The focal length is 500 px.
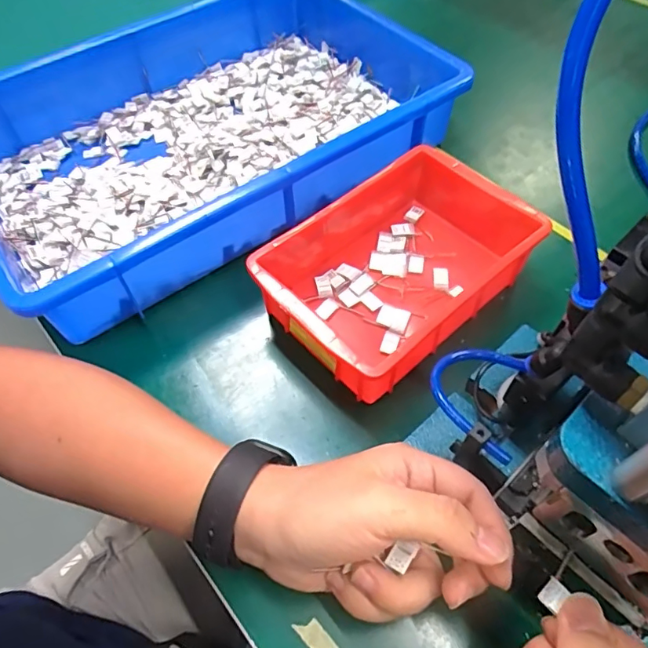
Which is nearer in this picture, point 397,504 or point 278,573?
point 397,504

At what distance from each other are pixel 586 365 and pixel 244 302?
305 millimetres

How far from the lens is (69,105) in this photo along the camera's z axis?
0.538 m

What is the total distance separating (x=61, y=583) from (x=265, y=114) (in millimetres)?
510

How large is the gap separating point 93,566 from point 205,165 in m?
0.397

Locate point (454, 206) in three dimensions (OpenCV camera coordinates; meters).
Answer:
(0.118, -0.106, 0.455)

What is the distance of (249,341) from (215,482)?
14.7cm

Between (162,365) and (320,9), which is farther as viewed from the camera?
(320,9)

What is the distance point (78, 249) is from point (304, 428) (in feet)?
0.791

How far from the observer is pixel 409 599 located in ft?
0.807

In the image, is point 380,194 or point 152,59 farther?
point 152,59

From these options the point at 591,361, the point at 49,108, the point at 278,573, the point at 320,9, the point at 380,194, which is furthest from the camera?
the point at 320,9

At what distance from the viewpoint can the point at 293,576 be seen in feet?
0.859

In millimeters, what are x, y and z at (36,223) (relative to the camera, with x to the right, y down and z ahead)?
(-246, -86, 431)

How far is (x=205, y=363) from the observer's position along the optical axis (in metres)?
0.385

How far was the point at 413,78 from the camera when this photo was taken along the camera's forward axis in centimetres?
52.4

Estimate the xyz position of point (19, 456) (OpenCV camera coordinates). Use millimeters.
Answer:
(-184, 80, 303)

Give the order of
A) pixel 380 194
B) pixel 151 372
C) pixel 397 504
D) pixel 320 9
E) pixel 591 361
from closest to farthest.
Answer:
1. pixel 591 361
2. pixel 397 504
3. pixel 151 372
4. pixel 380 194
5. pixel 320 9

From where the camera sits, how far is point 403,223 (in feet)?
1.474

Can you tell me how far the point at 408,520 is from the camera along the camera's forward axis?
22.4 centimetres

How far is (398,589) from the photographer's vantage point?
247mm

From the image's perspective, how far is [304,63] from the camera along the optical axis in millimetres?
582

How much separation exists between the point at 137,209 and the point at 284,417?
23.7cm
